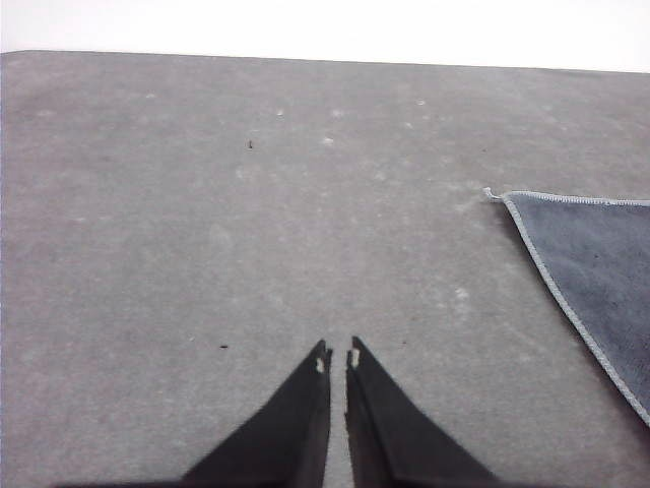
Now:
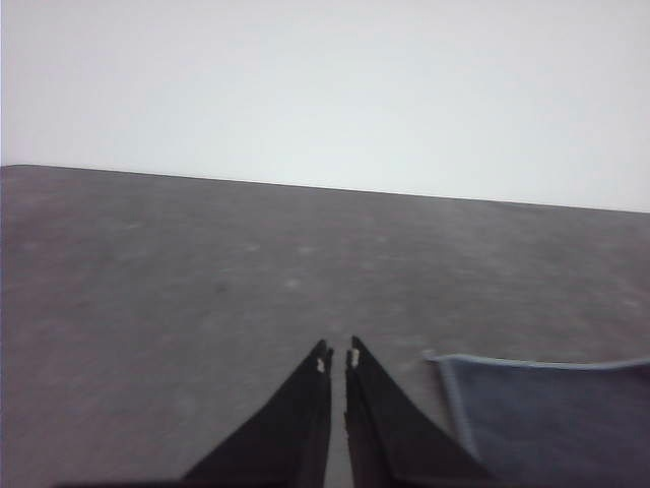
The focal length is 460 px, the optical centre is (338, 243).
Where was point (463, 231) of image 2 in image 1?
[514, 94]
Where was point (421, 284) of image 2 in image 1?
[472, 138]
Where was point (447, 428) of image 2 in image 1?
[515, 258]
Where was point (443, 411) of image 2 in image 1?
[509, 243]
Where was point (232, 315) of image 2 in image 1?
[264, 166]
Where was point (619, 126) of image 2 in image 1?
out of view
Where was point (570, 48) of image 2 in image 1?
out of view
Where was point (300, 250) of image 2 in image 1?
[333, 113]
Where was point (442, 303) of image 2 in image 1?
[497, 154]
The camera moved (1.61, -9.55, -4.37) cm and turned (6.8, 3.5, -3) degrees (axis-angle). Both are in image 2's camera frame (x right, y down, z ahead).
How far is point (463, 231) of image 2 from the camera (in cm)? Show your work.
Same point in image 1: (514, 94)
Lens distortion: small
Without the rotation = (514, 94) rotated by (-6.8, -3.5, 3) degrees = (484, 163)
Shift in y = 163 - 231 = -68 px
Pixels from centre = 163 - 243 = -80 px
Depth = (focal length · move down - pixels from centre · move ahead) / shift = (460 · (-9.55) - (-80) · (-4.37)) / (-68) = (-4393 - 349.6) / (-68) = -4742.6 / (-68) = 69.7 cm
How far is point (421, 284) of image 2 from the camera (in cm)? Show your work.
Same point in image 1: (472, 138)
Lens distortion: small
Without the rotation = (472, 138) rotated by (-6.8, -3.5, 3) degrees = (444, 201)
Shift in y = 201 - 284 = -83 px
Pixels from centre = 201 - 243 = -42 px
Depth = (focal length · move down - pixels from centre · move ahead) / shift = (460 · (-9.55) - (-42) · (-4.37)) / (-83) = (-4393 - 183.54) / (-83) = -4576.54 / (-83) = 55.1 cm
